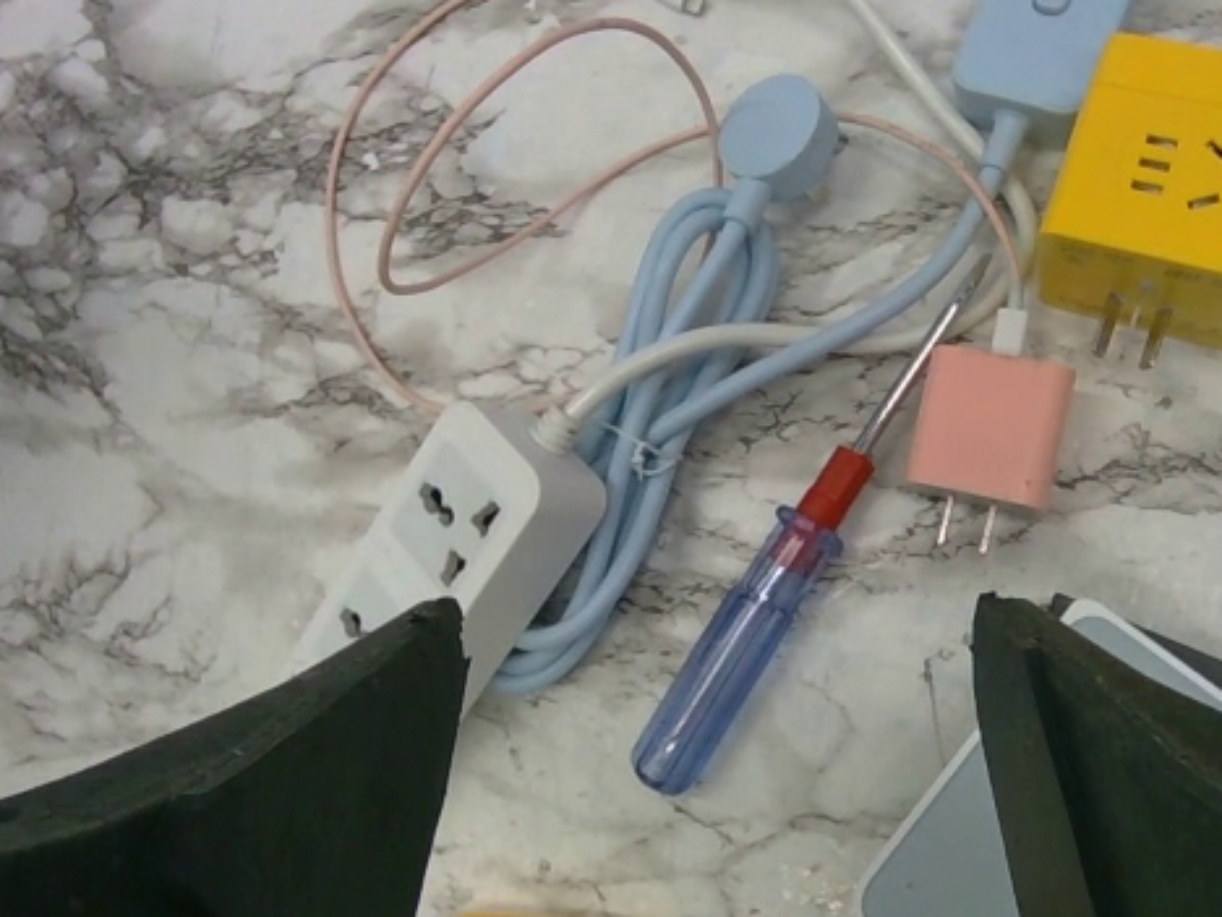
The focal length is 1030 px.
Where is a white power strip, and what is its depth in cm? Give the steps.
Pixel: (489, 515)
Edge pixels: (376, 519), (533, 618)
Span in pixels = sqrt((533 - 376)^2 + (618 - 519)^2) = 186 px
True span ≈ 5.7 cm
Distance from the camera = focal length * true span / span in pixels = 1030 * 5.7 / 186 = 31.6 cm
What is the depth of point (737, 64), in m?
0.362
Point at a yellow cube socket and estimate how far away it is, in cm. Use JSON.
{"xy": [1191, 150], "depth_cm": 25.7}
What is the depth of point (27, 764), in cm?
39.6
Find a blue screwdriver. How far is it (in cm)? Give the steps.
Pixel: (711, 691)
Edge pixels: (650, 787), (977, 261)
Span in pixels = sqrt((977 - 650)^2 + (787 - 261)^2) = 619 px
True span ≈ 19.2 cm
Distance from the camera = focal length * true span / span in pixels = 1030 * 19.2 / 619 = 31.9 cm
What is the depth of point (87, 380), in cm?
41.7
